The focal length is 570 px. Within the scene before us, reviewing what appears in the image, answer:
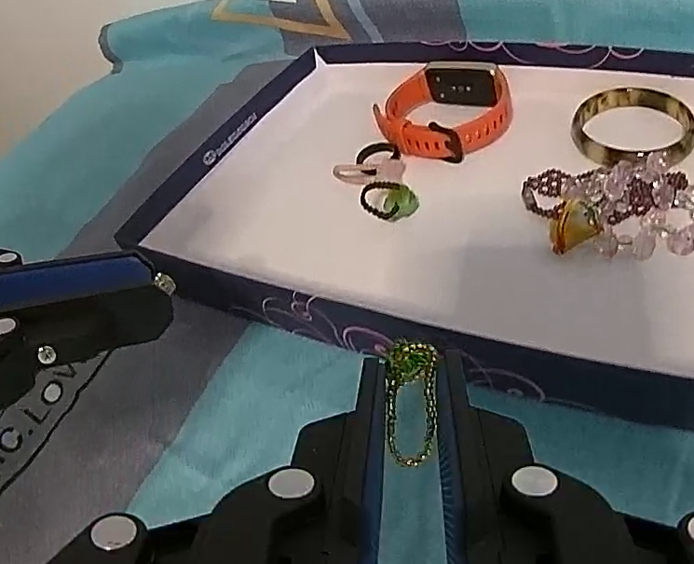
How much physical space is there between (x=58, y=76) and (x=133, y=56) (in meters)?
0.295

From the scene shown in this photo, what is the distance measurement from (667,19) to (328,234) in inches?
9.43

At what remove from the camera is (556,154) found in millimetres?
250

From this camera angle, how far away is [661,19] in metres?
0.277

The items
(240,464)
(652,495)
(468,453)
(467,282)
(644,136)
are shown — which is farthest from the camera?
(644,136)

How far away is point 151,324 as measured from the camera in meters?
0.158

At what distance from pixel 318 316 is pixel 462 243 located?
70mm

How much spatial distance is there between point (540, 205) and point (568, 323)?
0.063 meters

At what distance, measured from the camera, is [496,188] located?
0.808 ft

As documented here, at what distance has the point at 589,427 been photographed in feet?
0.530

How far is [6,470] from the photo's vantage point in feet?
0.714

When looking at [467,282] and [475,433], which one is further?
[467,282]

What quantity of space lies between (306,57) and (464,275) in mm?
203

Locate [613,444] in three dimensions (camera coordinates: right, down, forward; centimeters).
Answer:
(7.9, 5.1, 15.5)

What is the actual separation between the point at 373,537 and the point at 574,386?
9.9 centimetres

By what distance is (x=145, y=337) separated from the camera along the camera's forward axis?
0.516 ft

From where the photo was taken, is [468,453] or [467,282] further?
[467,282]

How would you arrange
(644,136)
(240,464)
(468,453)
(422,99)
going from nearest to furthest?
(468,453), (240,464), (644,136), (422,99)

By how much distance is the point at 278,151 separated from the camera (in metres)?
0.322

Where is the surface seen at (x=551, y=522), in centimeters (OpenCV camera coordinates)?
(2.7, 3.4, 7.1)

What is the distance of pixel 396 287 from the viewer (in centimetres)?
22.5

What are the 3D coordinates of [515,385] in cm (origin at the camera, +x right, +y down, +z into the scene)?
(5.2, 3.3, 17.1)
